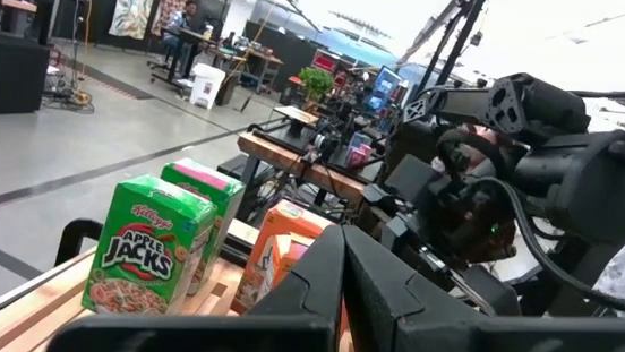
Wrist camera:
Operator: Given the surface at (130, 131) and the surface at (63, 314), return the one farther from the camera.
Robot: I'd go with the surface at (130, 131).
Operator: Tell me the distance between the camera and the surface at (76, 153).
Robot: 2.74 meters, roughly.
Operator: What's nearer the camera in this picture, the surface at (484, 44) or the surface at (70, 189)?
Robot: The surface at (70, 189) is in front.
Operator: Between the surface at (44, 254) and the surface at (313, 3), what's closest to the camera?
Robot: Should be the surface at (44, 254).
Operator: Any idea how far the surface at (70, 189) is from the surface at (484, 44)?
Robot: 4.59 meters
